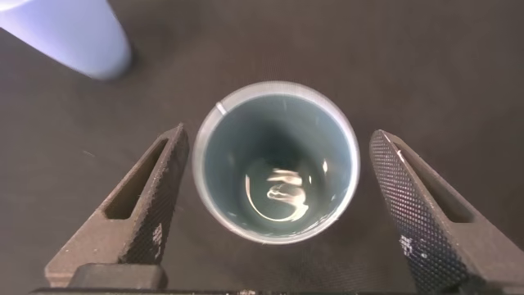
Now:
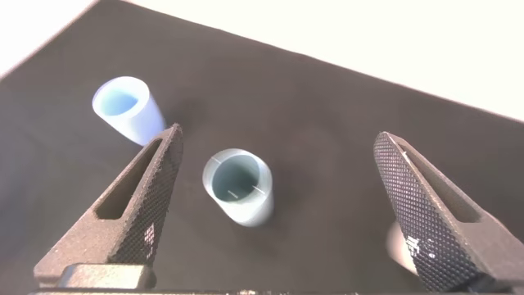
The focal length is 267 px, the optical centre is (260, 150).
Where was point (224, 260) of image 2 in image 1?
out of view
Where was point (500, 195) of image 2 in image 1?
out of view
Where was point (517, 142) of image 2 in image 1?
out of view
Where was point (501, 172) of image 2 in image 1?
out of view
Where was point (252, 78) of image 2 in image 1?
out of view
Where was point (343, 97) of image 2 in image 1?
out of view
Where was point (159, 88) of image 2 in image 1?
out of view
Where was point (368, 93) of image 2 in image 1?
out of view
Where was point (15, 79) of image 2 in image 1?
out of view
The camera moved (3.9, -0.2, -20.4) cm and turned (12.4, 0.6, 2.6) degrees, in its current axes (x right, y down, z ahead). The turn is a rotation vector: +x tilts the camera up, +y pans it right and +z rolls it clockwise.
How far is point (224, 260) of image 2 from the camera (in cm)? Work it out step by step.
Same point in image 1: out of view, so can't triangulate
Depth ≈ 35.8 cm
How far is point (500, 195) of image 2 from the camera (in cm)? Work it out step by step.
Same point in image 1: out of view, so can't triangulate
Depth ≈ 38.4 cm
